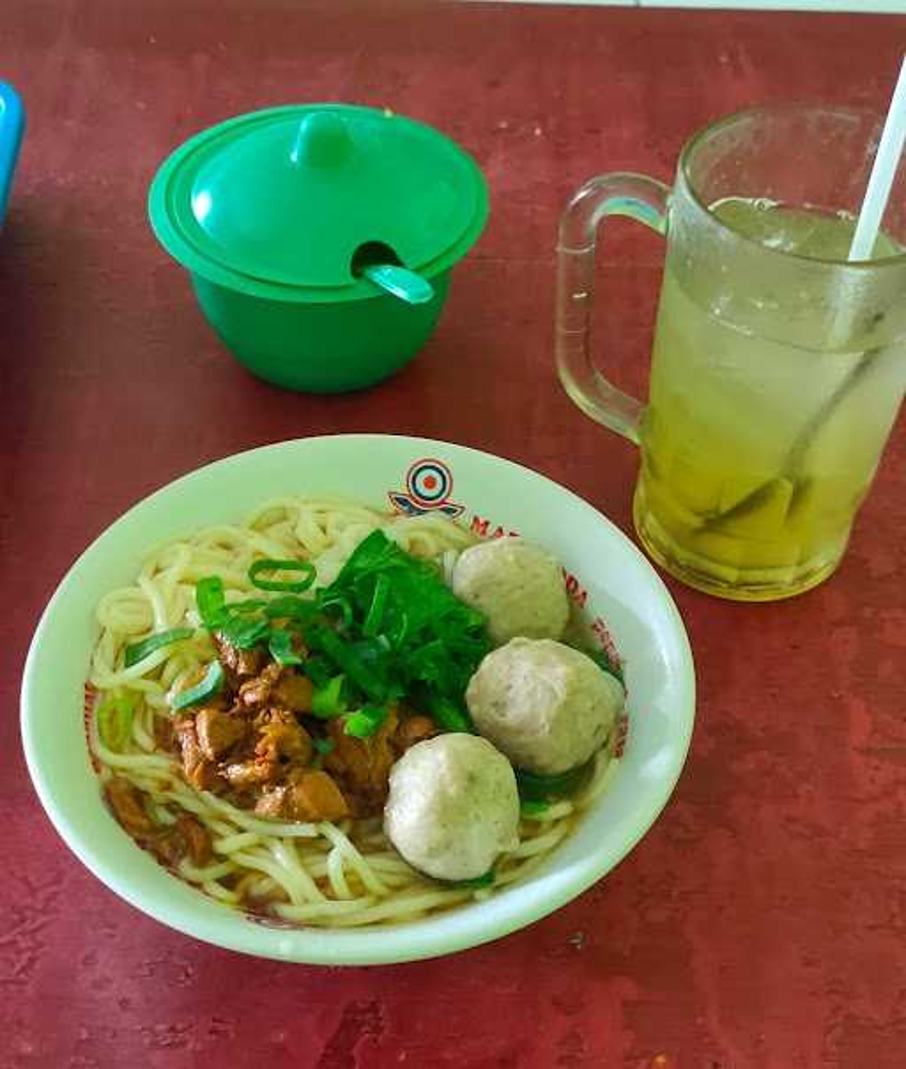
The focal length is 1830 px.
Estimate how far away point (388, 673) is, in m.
0.550
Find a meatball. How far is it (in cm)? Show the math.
Pixel: (544, 705)
Edges: (469, 682), (613, 724)
Size in the image = √((613 - 469)² + (724 - 682)²) = 150 px
Real size ≈ 4.3 cm
Depth = focal length · real size / size in the image = 1830 · 4.3 / 150 = 52.5 cm
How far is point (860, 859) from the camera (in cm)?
54.7
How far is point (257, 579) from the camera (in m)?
0.583
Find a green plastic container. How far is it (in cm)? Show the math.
Pixel: (319, 236)
Edges: (160, 236), (482, 229)
Size in the image = √((482 - 160)² + (236 - 229)²) = 322 px
Real size ≈ 11.1 cm
Depth = focal length · real size / size in the image = 1830 · 11.1 / 322 = 63.1 cm
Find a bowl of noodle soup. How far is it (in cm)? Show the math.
Pixel: (351, 850)
Edges: (22, 717), (691, 675)
Size in the image = √((691 - 22)² + (717 - 675)²) = 670 px
Real size ≈ 19.9 cm
Depth = focal length · real size / size in the image = 1830 · 19.9 / 670 = 54.4 cm
